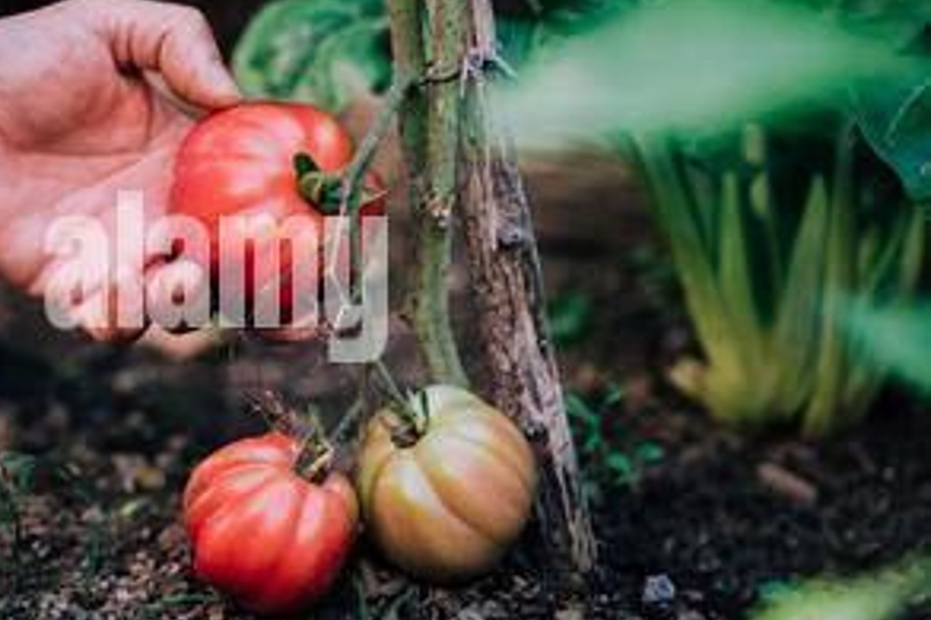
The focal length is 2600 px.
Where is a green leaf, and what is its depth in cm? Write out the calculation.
Position in the image: (687, 71)
Edges: (500, 100), (891, 49)
Span in the image = sqrt((891 - 500)**2 + (100 - 49)**2) = 394 px
True span ~ 9.4 cm
Distance from the camera = focal length * true span / span in the image = 2600 * 9.4 / 394 = 62.0 cm
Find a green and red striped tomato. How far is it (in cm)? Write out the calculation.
Position in the image: (446, 484)
Edges: (430, 580), (459, 389)
Span in the image = sqrt((459 - 430)**2 + (580 - 389)**2) = 193 px
True span ~ 6.7 cm
Distance from the camera = focal length * true span / span in the image = 2600 * 6.7 / 193 = 90.3 cm
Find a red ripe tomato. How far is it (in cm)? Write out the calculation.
Position in the image: (265, 201)
Edges: (258, 103), (274, 335)
Span in the image = sqrt((274 - 258)**2 + (335 - 103)**2) = 233 px
True span ~ 8.2 cm
Distance from the camera = focal length * true span / span in the image = 2600 * 8.2 / 233 = 91.5 cm
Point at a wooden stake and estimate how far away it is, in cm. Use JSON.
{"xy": [516, 294], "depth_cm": 93.3}
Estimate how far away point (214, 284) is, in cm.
93.1
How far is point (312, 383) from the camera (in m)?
1.212
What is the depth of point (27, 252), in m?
1.013
